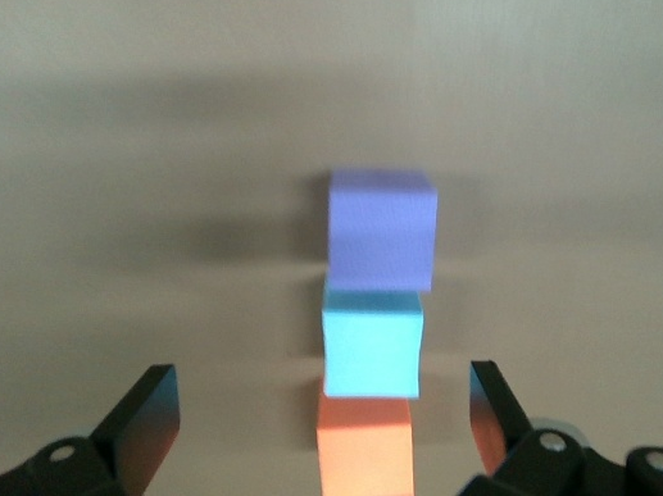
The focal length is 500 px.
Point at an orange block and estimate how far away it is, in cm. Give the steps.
Pixel: (367, 453)
Edge pixels: (317, 444), (412, 444)
Span in pixels = 412 - 317 = 95 px
Actual span ~ 6.3 cm
Depth = focal length * actual span / span in pixels = 500 * 6.3 / 95 = 33.2 cm
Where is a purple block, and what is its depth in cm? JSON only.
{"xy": [382, 230], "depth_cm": 28.1}
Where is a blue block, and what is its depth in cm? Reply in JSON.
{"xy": [375, 342], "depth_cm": 30.7}
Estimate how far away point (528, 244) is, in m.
0.352
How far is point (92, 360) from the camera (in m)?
0.372
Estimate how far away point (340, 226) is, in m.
0.280
